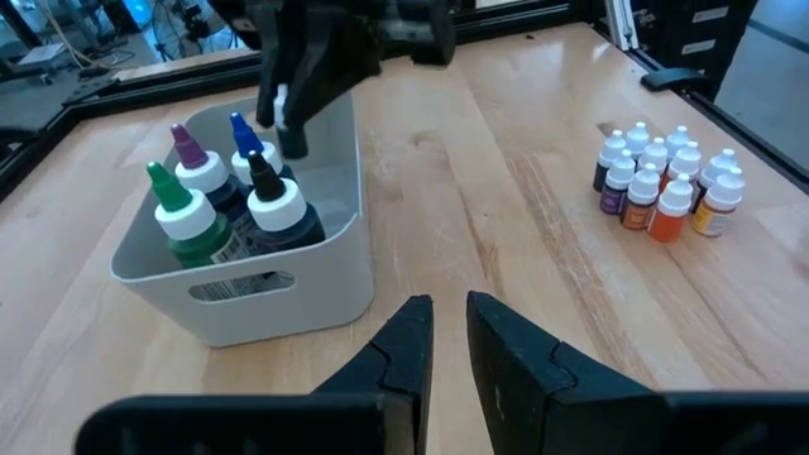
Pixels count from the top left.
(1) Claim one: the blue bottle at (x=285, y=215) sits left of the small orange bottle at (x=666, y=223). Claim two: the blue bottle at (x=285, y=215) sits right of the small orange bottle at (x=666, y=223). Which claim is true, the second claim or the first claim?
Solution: the first claim
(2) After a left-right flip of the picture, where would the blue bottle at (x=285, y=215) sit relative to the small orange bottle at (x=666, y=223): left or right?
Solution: right
